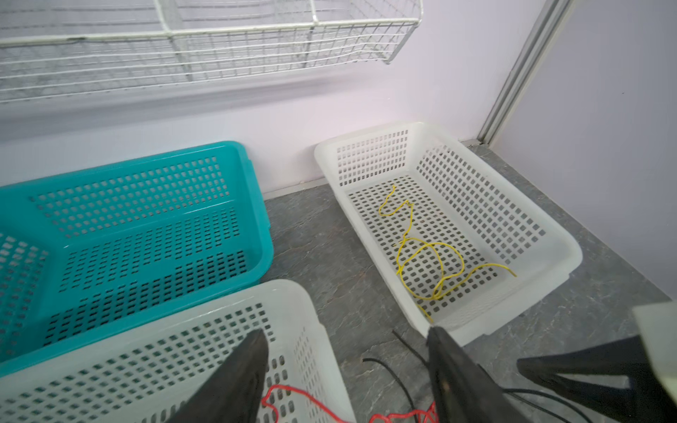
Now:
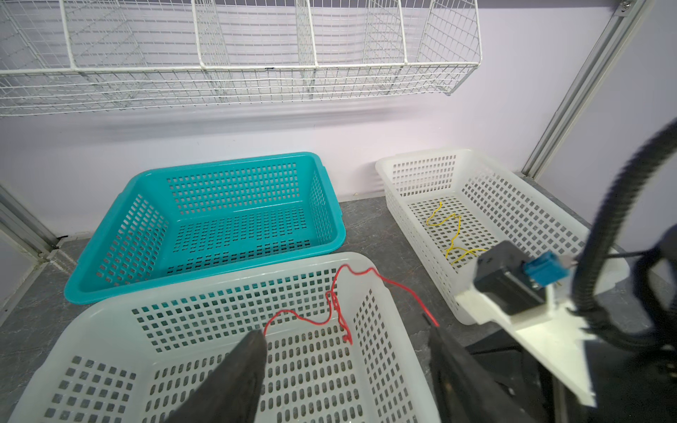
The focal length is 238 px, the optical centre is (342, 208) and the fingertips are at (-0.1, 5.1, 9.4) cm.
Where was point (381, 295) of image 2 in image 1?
[314, 334]
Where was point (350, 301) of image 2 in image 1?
[284, 337]
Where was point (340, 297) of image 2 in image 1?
[274, 329]
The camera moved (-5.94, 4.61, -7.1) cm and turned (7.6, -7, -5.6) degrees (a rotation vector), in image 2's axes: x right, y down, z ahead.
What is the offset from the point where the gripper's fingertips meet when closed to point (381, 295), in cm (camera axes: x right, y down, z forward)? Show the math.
Match in image 1: (314, 334)
Lens distortion: small
With the camera's turn undone = (314, 334) rotated by (-7.6, 7, 5.6) degrees = (327, 374)
Parallax in y = 374 - 295 = 79 px
Pixels from centre = 374 - 208 = 166 px
Depth = (focal length * move down - pixels from centre * move ahead) / parallax = (238 * 4.61 - 166 * (-7.1)) / 79 = (1097.18 - (-1178.6)) / 79 = 2275.78 / 79 = 28.8 cm
Right of the camera ~ 4.7 cm
Down from the camera ~ 10.0 cm
Offset = (right, down, depth) - fingertips = (4.7, 10.0, 28.8) - (-0.1, 5.1, 9.4) = (4.8, 4.9, 19.4) cm
Would closing now pinch that exact spot? no
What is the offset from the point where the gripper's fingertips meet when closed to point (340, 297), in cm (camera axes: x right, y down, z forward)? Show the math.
Match in image 1: (274, 329)
Lens distortion: small
With the camera's turn undone = (274, 329) rotated by (-7.6, 7, 5.6) degrees = (287, 361)
Parallax in y = 361 - 297 = 64 px
Pixels from centre = 361 - 208 = 153 px
Depth = (focal length * move down - pixels from centre * move ahead) / parallax = (238 * 4.61 - 153 * (-7.1)) / 64 = (1097.18 - (-1086.3)) / 64 = 2183.48 / 64 = 34.1 cm
Right of the camera ~ -0.3 cm
Down from the camera ~ 12.0 cm
Offset = (right, down, depth) - fingertips = (-0.3, 12.0, 34.1) - (-0.1, 5.1, 9.4) = (-0.2, 6.9, 24.7) cm
Would closing now pinch that exact spot? no
